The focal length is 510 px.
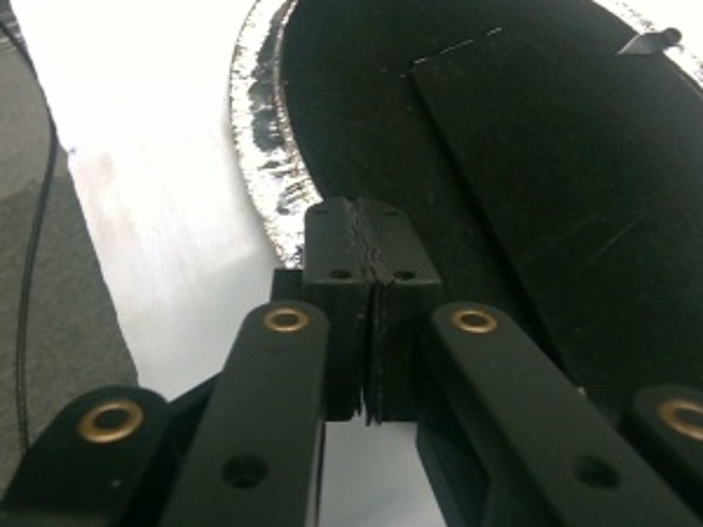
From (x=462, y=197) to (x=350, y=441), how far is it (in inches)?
2.54

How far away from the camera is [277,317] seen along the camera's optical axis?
0.249 feet

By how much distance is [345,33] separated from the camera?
5.90 inches

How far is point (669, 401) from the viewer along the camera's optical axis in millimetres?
64

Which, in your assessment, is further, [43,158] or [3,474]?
[43,158]

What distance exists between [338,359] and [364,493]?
0.048 meters

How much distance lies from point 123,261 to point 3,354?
86.1 centimetres

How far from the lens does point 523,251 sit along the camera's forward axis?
12.2 centimetres

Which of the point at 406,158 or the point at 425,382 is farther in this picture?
the point at 406,158

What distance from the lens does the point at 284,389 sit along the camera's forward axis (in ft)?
0.199

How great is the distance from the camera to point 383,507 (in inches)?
4.48

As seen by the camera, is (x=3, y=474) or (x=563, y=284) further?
(x=3, y=474)

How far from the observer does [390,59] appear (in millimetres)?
150

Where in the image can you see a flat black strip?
[584, 216]

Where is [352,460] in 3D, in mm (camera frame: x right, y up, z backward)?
(0, -43, -112)

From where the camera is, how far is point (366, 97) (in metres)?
0.141

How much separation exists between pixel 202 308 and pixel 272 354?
60 mm

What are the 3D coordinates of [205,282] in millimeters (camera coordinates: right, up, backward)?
(-36, -5, -124)
